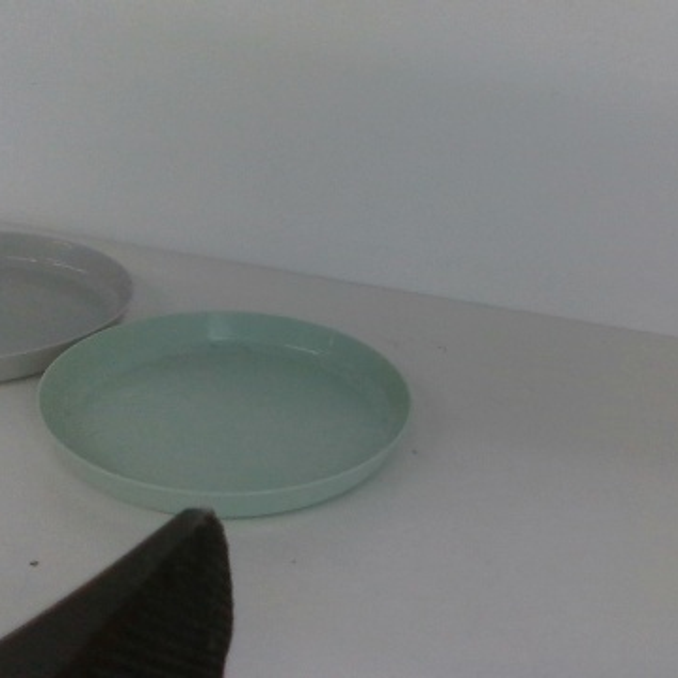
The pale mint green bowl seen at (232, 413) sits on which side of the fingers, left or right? With the gripper as reference, the pale mint green bowl seen at (232, 413) sits to the left.
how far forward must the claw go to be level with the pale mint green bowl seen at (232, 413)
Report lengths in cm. Depth-wise, along the approach, the pale mint green bowl seen at (232, 413) lies in front of the fingers by 31.1 centimetres.
